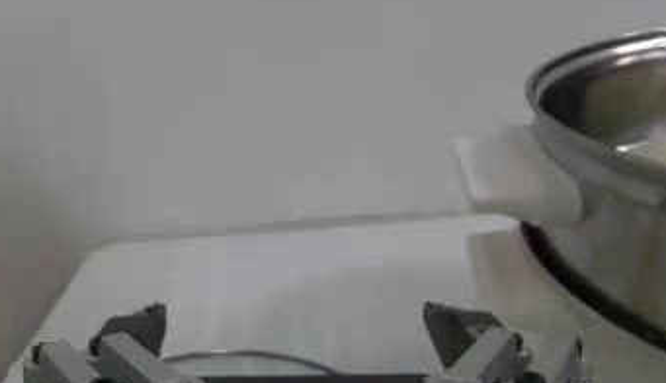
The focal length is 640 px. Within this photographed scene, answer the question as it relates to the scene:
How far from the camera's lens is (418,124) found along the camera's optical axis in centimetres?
67.1

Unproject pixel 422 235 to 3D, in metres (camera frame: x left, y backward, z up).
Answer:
(-0.090, -0.670, -0.044)

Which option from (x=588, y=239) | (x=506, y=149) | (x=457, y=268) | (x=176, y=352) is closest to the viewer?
(x=588, y=239)

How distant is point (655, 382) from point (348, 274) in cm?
36.0

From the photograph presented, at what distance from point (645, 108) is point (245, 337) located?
0.341 m

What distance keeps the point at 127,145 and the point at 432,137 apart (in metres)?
0.323

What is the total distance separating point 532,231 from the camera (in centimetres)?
34.2

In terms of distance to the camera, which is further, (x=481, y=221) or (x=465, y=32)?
(x=481, y=221)

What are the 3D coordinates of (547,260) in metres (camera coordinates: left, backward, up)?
(-0.102, -0.321, -0.033)

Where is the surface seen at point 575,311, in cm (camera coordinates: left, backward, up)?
(-10.7, -30.1, -5.3)

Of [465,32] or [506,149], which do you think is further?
[465,32]

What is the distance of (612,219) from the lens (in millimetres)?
270

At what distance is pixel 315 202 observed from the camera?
704 mm

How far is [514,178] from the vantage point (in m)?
0.300

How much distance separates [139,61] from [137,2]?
0.059 meters

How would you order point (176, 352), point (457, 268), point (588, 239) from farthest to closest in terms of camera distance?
1. point (457, 268)
2. point (176, 352)
3. point (588, 239)

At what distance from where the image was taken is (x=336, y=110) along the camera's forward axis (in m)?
0.662

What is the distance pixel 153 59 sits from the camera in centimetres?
63.6

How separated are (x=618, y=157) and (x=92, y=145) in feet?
1.824

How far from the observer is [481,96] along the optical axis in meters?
0.661

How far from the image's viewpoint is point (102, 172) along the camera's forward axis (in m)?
0.684

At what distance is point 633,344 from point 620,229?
0.046m

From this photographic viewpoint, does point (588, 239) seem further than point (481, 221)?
No
